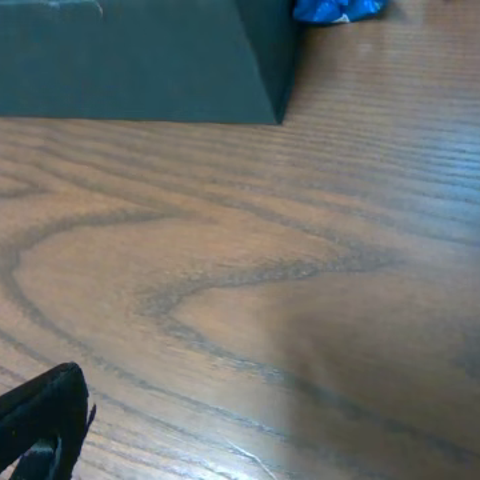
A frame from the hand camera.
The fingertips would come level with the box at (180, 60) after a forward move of 5.4 inches.
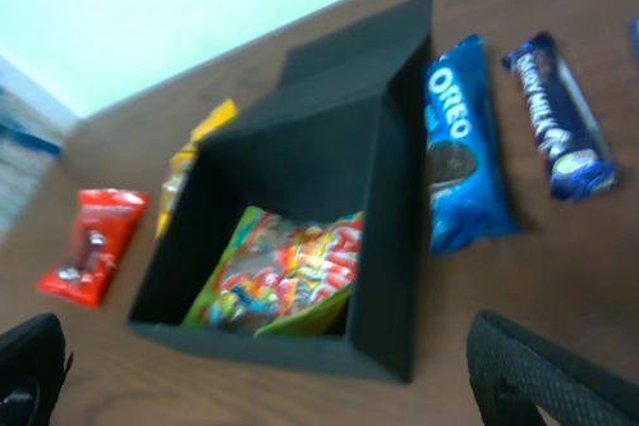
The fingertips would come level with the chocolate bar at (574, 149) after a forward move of 6.5 inches.
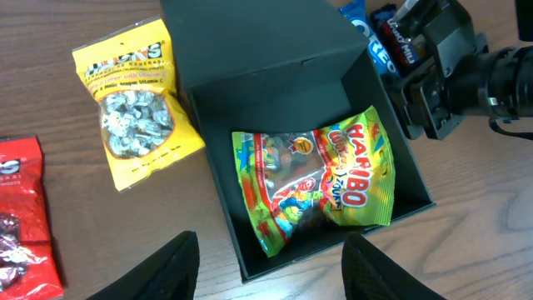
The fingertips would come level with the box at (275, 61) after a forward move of 8.1 inches.
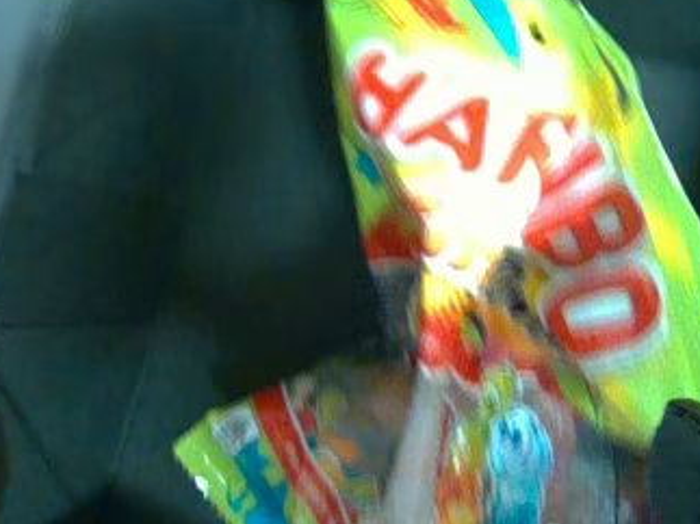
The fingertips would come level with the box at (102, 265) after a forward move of 4.0 inches.
